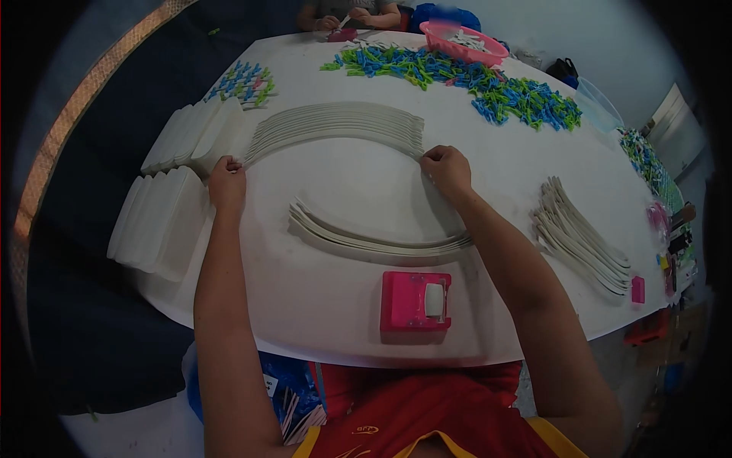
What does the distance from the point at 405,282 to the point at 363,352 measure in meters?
0.138

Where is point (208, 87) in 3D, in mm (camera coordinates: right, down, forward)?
(-596, -549, 610)

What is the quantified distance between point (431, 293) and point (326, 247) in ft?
0.644

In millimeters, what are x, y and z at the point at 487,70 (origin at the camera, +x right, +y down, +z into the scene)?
(400, -524, 550)

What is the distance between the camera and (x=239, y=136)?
0.515 meters

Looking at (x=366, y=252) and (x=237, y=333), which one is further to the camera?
(x=366, y=252)

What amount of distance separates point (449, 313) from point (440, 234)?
14.7 cm

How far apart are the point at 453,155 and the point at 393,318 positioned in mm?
304

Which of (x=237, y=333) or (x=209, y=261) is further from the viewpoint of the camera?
(x=209, y=261)

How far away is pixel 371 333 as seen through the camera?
36.1 cm

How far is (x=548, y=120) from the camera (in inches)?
21.75

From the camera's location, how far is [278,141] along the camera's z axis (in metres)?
0.481

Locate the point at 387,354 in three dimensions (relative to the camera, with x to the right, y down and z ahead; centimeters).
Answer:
(3.8, 20.5, 34.9)

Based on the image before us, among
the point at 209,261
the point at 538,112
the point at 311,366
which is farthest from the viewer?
the point at 538,112

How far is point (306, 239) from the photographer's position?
16.24 inches

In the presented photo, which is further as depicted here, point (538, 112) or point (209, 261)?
point (538, 112)

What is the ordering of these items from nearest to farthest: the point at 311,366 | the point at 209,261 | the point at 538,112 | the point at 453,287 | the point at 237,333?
1. the point at 237,333
2. the point at 209,261
3. the point at 453,287
4. the point at 311,366
5. the point at 538,112

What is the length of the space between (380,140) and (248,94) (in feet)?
1.482

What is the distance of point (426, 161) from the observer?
1.490ft

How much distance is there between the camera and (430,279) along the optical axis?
36.0 cm

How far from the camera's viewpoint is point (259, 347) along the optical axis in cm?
35.4

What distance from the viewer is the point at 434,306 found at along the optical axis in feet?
1.132

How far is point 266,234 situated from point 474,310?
16.18 inches
